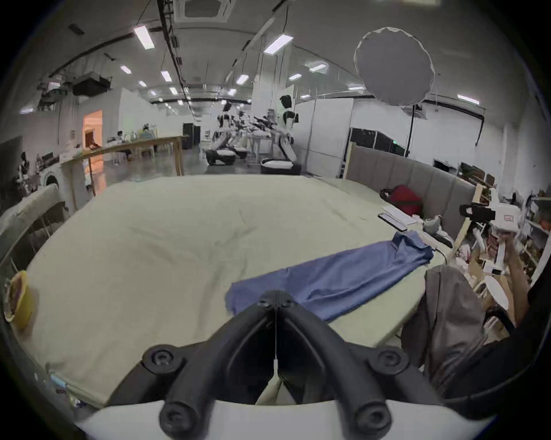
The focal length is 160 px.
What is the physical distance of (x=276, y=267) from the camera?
350 mm

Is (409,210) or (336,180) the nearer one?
(409,210)

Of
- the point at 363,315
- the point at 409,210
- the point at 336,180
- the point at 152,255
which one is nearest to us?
the point at 363,315

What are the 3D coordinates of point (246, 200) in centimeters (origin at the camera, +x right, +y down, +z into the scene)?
(-12.2, -8.4, 68.2)

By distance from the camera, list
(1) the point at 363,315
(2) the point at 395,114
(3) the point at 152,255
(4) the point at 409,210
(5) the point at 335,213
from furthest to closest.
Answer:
(2) the point at 395,114 > (4) the point at 409,210 > (5) the point at 335,213 > (3) the point at 152,255 > (1) the point at 363,315

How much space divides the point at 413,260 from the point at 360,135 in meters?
4.643

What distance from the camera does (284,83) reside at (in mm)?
4615

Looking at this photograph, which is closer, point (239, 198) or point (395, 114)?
point (239, 198)

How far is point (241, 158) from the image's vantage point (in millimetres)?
4650

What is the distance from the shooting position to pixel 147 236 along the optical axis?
0.371m

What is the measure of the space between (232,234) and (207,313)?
0.814 feet

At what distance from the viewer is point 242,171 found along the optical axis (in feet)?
10.519

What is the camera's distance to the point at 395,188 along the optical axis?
0.928 m

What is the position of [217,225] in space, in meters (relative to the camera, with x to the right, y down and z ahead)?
(-0.174, 0.016, 0.473)

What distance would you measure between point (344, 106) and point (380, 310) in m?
3.341

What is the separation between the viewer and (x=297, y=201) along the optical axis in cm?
74.7

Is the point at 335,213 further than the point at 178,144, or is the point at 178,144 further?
the point at 178,144

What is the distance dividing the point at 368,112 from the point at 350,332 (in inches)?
325.13

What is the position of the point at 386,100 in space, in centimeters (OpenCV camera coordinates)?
(108.1, -117.9, 105.3)

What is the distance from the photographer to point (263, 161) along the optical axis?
2.812 metres

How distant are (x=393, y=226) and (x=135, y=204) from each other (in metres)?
1.174

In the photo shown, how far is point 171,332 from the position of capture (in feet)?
0.578

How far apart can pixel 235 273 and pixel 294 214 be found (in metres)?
0.361
